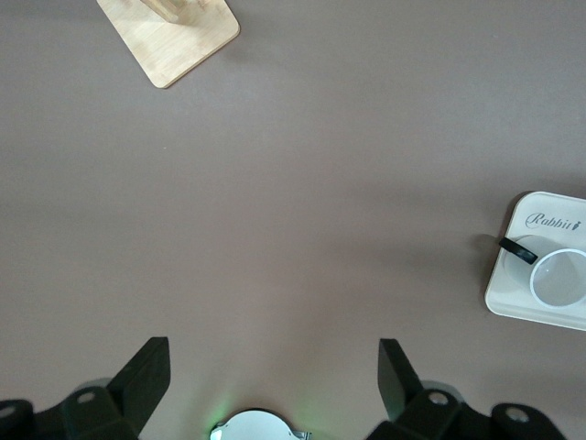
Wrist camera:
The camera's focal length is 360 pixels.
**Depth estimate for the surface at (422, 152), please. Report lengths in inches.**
22.3

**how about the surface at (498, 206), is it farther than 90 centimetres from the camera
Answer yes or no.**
No.

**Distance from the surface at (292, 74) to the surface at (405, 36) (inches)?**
7.0

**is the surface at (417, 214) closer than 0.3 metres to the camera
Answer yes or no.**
No.

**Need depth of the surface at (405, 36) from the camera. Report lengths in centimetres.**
52.7

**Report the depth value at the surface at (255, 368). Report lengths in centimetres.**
67.0

